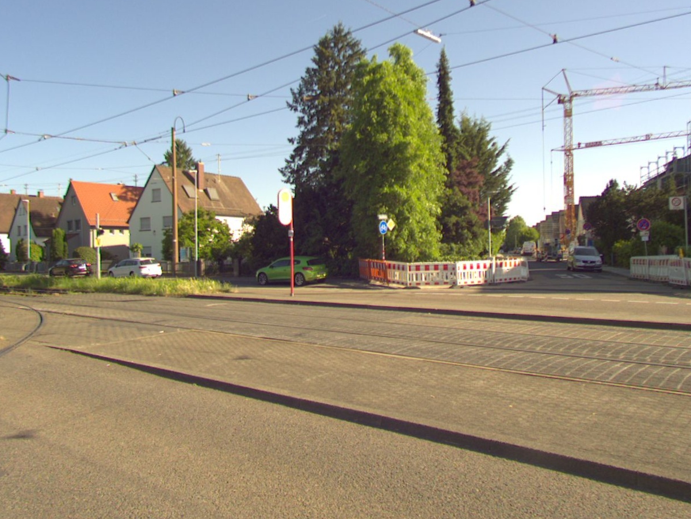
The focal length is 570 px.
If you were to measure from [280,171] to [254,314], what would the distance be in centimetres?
5855

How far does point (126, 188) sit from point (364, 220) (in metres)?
49.1

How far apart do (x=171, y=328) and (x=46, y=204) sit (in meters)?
73.5

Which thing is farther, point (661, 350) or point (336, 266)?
point (336, 266)

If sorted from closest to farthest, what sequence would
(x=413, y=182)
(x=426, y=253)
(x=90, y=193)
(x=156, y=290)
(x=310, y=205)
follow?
(x=156, y=290) < (x=413, y=182) < (x=426, y=253) < (x=310, y=205) < (x=90, y=193)

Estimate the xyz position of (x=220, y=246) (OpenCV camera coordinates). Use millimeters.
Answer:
(-9159, -917, 41856)

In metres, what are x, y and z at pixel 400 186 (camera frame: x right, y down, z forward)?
(2.84, -3.68, 29.63)

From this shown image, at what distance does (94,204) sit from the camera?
63.4 m

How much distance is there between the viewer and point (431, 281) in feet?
80.3

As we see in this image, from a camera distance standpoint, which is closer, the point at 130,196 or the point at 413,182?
the point at 413,182

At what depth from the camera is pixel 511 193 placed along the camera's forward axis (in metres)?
47.1

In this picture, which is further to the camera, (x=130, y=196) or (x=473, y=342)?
(x=130, y=196)

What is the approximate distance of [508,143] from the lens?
48163 millimetres

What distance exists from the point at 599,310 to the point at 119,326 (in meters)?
10.7

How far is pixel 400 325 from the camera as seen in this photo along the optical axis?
11616mm

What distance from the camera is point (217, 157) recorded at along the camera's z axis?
6046 cm

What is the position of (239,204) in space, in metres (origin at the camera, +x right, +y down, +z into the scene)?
(-11.17, -5.64, 60.15)

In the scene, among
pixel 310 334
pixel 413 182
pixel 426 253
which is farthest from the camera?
pixel 426 253

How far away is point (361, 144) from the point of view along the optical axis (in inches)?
1111

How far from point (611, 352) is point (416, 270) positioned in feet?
54.8

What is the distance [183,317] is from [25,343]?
4531 mm

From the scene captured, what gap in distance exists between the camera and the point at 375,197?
28055mm

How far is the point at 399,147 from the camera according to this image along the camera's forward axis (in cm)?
2758
